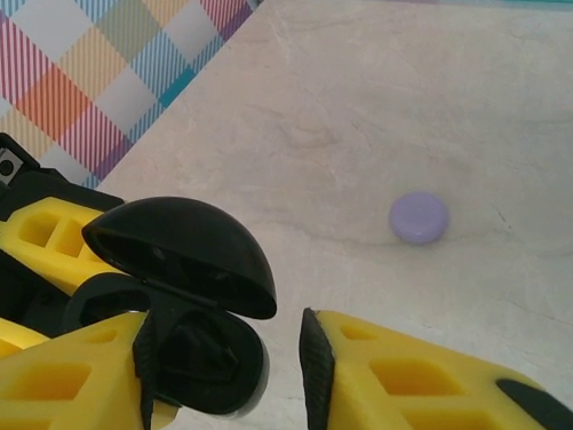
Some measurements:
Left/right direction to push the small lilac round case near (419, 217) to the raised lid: left.
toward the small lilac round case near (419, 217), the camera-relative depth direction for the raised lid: farther
